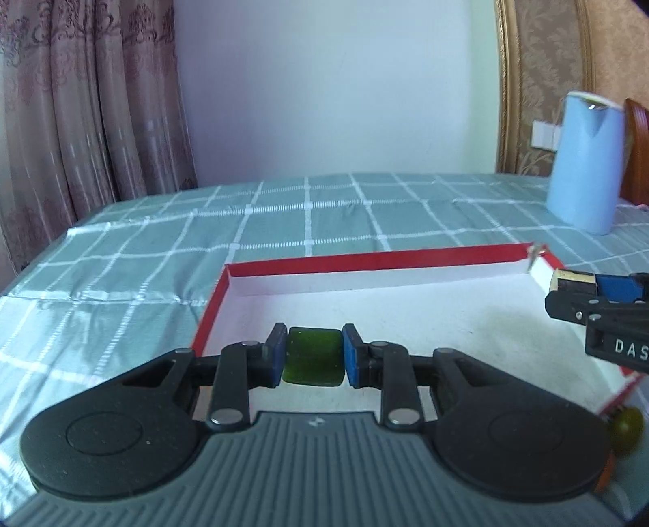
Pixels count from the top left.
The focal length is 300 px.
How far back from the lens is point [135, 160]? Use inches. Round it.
Maybe 34 in.
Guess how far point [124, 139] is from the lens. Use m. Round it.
Estimated at 0.79 m.
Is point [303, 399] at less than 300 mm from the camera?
yes
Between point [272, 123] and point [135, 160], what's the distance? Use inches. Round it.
~21 in
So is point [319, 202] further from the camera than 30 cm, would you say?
yes
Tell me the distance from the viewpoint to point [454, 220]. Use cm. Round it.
It's roughly 40 cm from the lens.
